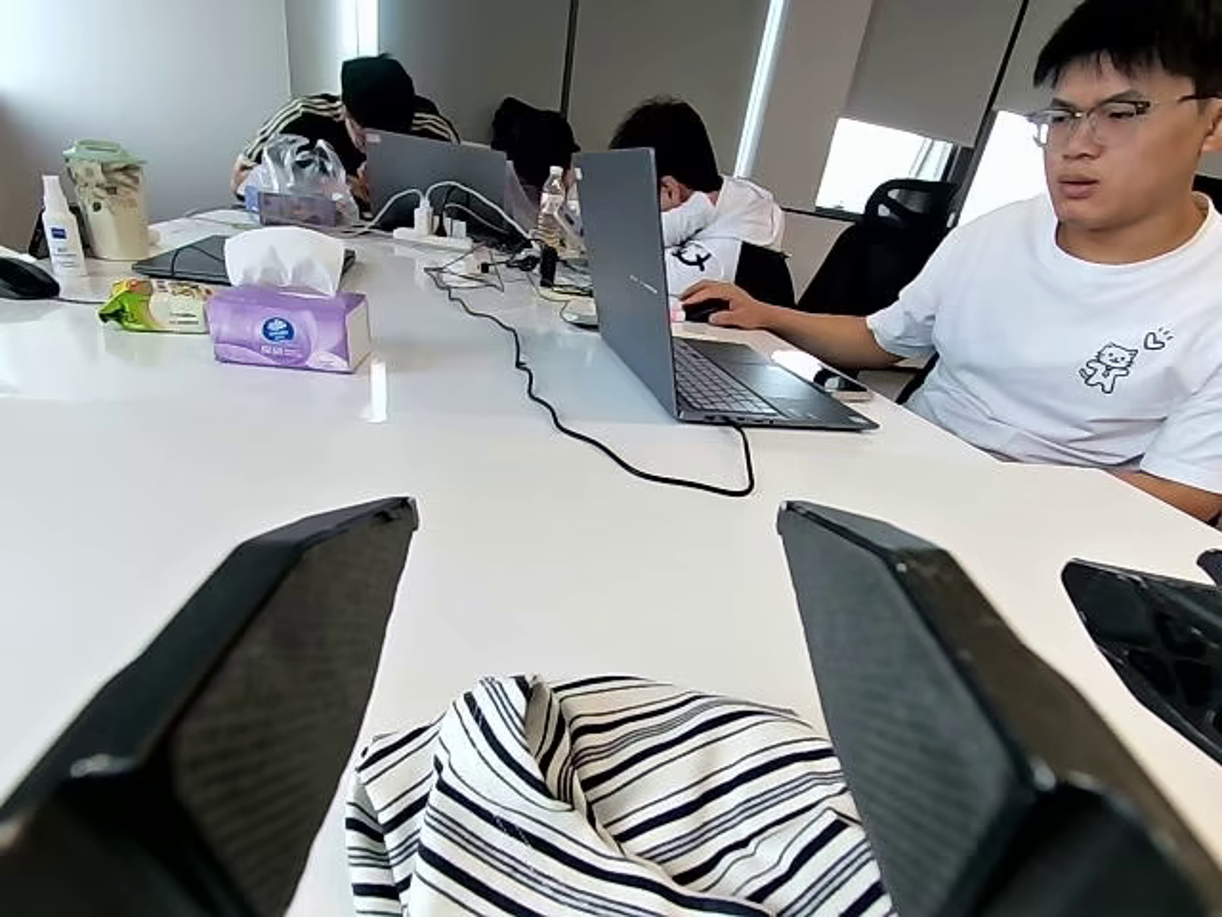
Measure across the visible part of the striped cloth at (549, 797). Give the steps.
Physical size ≈ 16.2 cm
Endpoints: (350, 797), (835, 797)
Apparent size = 835 - 350 = 485 px
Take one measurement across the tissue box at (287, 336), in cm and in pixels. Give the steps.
Physical size ≈ 6.9 cm
Endpoints: (286, 365), (291, 290)
Apparent size = √((291 - 286)² + (365 - 290)²) = 75 px
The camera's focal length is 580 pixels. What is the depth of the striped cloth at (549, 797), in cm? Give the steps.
Depth = focal length × physical size / apparent size = 580 × 16.2 / 485 = 19.4 cm
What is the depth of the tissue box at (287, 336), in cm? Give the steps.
Depth = focal length × physical size / apparent size = 580 × 6.9 / 75 = 53.4 cm
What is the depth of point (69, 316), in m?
0.585
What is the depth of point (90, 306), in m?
0.619
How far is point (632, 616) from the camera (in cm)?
32.3
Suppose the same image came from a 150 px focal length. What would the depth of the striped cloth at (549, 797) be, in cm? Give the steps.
Depth = focal length × physical size / apparent size = 150 × 16.2 / 485 = 5.0 cm
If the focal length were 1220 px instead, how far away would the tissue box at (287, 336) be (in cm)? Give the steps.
Depth = focal length × physical size / apparent size = 1220 × 6.9 / 75 = 112.2 cm
